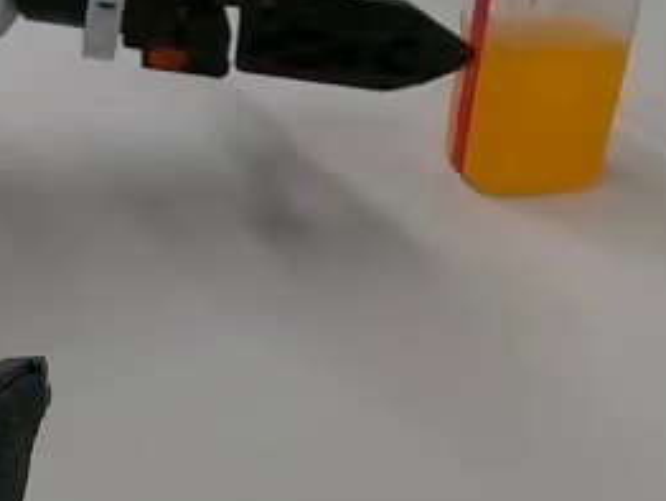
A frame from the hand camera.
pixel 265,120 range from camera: 0.460 m
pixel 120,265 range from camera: 0.353 m
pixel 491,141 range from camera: 0.398 m
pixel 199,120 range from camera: 0.456 m
